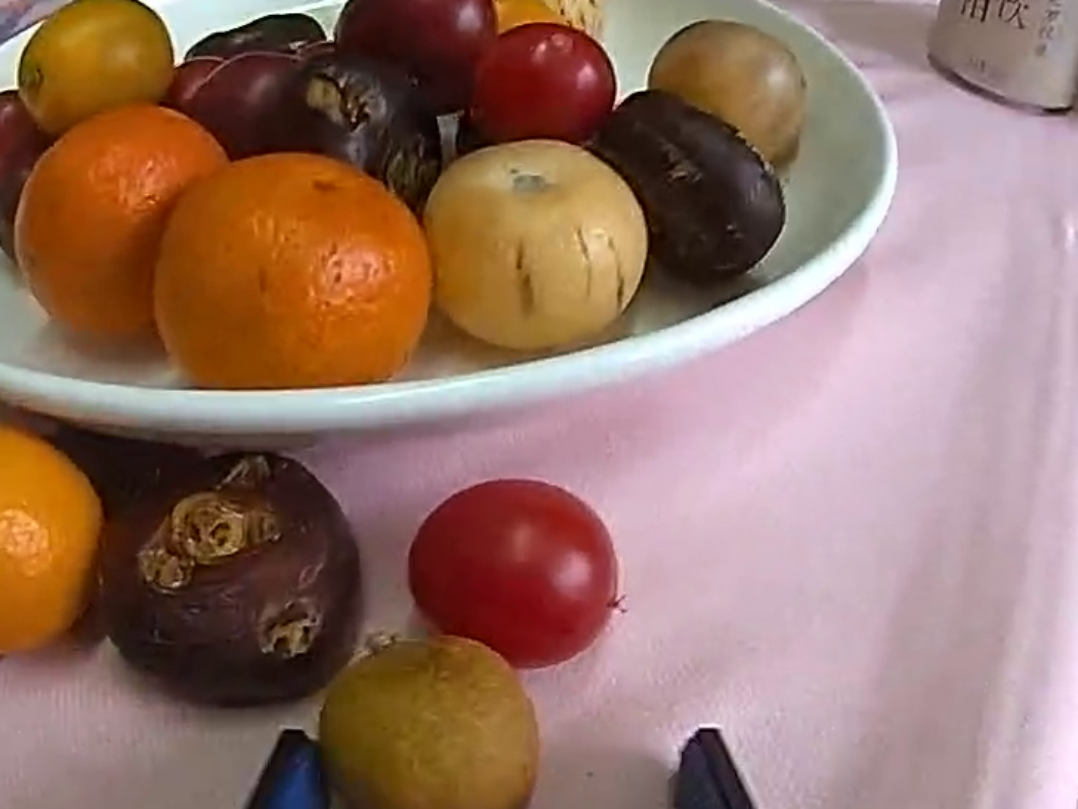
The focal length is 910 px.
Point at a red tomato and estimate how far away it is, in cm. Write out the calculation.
Pixel: (515, 568)
Opposite edges: (422, 522), (613, 614)
Size in pixels = sqrt((613 - 422)^2 + (614 - 522)^2) = 212 px
True size: about 3.0 cm
Depth = focal length * true size / size in pixels = 910 * 3.0 / 212 = 12.9 cm
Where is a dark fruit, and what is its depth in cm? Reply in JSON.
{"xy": [231, 574], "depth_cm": 12.7}
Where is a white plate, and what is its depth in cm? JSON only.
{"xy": [840, 209], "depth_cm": 16.7}
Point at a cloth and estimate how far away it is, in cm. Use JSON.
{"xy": [1015, 476], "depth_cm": 16.2}
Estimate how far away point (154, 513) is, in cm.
13.1
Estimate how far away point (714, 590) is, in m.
0.15
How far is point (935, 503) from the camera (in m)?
0.16
